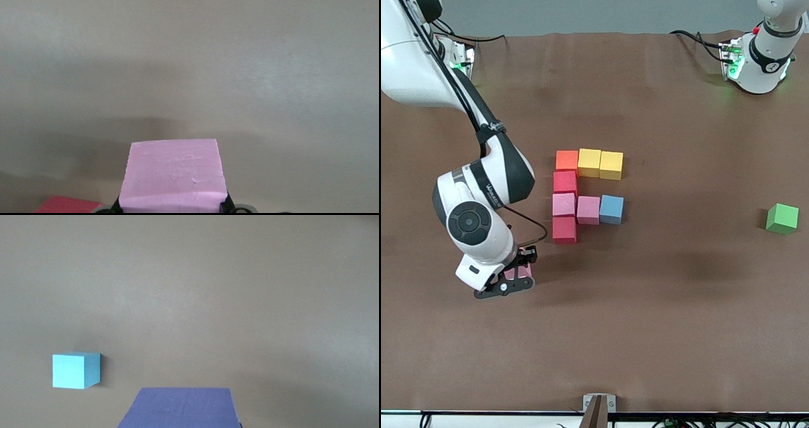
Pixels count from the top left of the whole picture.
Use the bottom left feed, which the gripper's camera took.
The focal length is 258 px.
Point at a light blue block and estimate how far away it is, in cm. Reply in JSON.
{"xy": [75, 371], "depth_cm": 45.1}
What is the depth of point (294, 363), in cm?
47.5
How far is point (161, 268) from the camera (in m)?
0.484
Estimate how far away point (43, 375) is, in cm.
52.0
